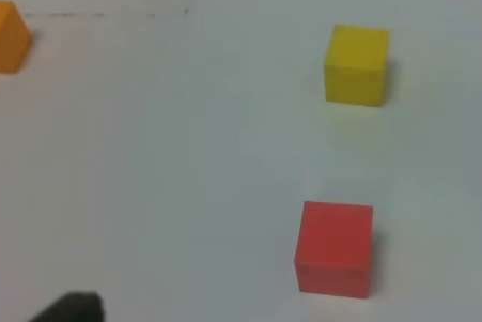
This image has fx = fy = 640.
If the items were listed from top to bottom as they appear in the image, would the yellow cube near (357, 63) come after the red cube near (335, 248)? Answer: no
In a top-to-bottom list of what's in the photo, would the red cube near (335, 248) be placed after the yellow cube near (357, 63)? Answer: yes
